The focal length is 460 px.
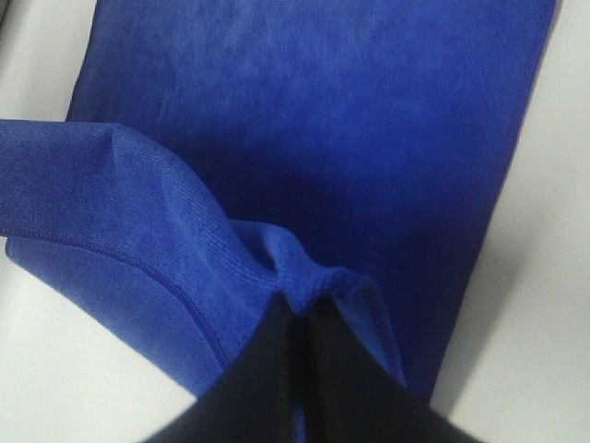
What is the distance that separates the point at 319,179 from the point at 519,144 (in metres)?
0.087

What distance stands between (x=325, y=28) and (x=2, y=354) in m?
0.313

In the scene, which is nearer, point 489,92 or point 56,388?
point 489,92

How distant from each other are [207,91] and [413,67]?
0.118 metres

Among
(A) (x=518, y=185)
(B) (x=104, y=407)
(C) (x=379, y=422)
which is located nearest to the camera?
(C) (x=379, y=422)

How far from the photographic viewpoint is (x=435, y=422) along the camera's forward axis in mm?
65

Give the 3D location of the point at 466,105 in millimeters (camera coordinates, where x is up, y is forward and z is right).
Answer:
(42, 193, 71)

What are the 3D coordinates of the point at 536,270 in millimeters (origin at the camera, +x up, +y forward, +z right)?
(-25, 179, 92)

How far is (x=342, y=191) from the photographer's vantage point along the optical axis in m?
0.216

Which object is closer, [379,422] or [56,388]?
[379,422]

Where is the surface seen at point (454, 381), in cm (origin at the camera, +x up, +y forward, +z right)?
(-7.2, 19.1, 6.5)

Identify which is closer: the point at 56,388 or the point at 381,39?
the point at 381,39

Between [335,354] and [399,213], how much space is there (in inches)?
4.90

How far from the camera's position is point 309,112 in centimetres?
22.9

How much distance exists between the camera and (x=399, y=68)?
0.208m

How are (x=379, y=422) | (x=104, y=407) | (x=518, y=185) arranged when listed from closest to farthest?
(x=379, y=422)
(x=518, y=185)
(x=104, y=407)

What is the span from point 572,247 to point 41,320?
315mm

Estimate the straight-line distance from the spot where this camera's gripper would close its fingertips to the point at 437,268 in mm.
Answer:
94

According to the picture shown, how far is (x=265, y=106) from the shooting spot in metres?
0.243

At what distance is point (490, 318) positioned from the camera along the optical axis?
18.6cm

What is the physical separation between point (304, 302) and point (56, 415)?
0.897 feet

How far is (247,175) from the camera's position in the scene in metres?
0.244

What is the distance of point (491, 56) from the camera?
19.0 cm

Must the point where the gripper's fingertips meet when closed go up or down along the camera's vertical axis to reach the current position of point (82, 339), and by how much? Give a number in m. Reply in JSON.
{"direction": "down", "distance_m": 0.053}

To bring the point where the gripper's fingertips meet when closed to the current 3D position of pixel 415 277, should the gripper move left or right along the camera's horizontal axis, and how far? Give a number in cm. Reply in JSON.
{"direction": "right", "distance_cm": 5.1}

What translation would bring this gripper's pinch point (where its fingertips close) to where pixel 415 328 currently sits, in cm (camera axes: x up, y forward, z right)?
(-2.0, 7.5, 5.0)

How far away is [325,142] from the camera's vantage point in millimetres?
223
